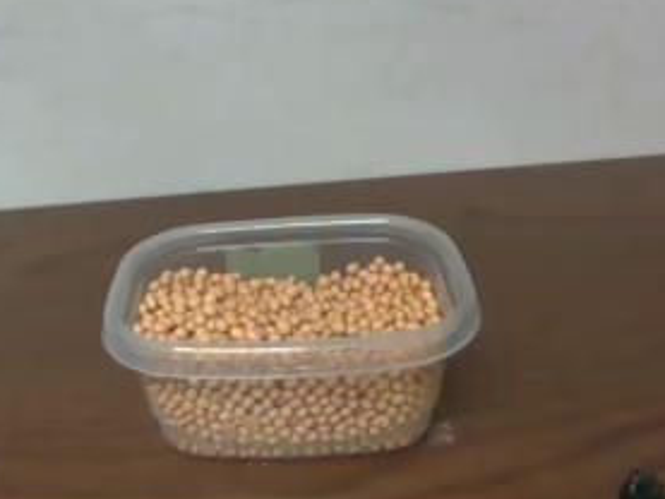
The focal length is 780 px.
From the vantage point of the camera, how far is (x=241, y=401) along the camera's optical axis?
0.32 m

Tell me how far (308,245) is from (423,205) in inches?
8.12

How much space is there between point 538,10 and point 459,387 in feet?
1.05

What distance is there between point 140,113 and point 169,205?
73mm

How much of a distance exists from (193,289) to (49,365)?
110 mm

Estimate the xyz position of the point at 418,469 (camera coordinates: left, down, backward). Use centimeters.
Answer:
(-3.6, 9.6, -34.4)

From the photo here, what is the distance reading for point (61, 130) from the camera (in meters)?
0.58

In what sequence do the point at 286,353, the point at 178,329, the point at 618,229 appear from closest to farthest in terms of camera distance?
1. the point at 286,353
2. the point at 178,329
3. the point at 618,229

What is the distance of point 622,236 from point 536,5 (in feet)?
0.58

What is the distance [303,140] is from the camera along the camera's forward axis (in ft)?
2.01

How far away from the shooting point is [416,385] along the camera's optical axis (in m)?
0.33

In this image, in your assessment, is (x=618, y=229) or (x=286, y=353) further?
(x=618, y=229)

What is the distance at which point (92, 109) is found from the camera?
0.58m

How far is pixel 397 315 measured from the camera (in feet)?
1.14

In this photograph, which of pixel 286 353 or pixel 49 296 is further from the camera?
pixel 49 296

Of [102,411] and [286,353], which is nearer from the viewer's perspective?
[286,353]

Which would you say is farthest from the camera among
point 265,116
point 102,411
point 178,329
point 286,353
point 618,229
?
point 265,116

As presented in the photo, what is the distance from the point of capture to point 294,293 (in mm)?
375

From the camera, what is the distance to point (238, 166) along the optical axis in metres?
0.62

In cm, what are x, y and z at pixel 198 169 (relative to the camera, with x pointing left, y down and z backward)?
(10.7, -6.3, -61.1)

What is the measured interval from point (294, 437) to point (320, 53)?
33.5 cm

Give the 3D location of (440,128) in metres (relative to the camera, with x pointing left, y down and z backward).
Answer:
(-0.079, -0.092, -0.624)

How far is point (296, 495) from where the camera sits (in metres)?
0.33
